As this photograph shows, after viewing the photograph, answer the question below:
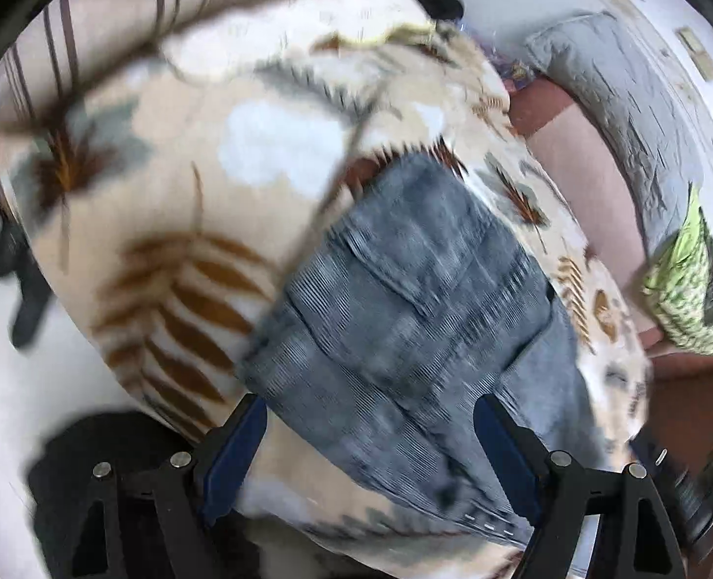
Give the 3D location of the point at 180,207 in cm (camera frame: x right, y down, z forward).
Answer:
(-9.1, -4.4, 13.4)

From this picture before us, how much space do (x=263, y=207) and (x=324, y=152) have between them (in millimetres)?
65

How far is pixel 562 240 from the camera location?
15.21 inches

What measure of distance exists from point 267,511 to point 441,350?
0.122 m

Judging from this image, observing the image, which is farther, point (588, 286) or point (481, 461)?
point (588, 286)

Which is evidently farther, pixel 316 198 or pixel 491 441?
pixel 316 198

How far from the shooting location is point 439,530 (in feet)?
0.490

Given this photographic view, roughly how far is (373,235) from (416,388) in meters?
0.076

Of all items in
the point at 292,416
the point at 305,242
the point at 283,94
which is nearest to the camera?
the point at 292,416

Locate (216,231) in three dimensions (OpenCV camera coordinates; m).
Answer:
(-0.071, -0.031, 0.139)

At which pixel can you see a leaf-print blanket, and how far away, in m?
(172,224), 0.130 m

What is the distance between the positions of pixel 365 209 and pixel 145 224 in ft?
0.376

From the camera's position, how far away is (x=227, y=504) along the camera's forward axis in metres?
0.064

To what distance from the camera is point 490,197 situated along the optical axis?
0.296 meters

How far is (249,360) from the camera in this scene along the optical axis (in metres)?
0.123

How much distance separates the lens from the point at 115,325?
110mm

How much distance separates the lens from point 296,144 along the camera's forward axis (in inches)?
7.09

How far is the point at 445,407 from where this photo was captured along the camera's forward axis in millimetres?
134

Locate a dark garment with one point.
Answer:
[83,438]
